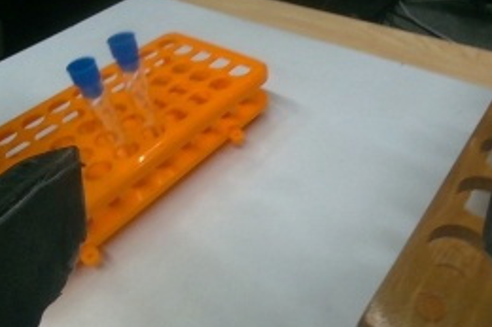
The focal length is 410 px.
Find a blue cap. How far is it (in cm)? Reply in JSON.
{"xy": [84, 74], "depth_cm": 22.2}
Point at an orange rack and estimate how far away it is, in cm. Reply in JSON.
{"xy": [207, 80], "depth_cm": 32.0}
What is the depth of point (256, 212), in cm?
27.9
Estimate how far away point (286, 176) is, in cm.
30.0
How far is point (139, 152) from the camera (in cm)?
26.4
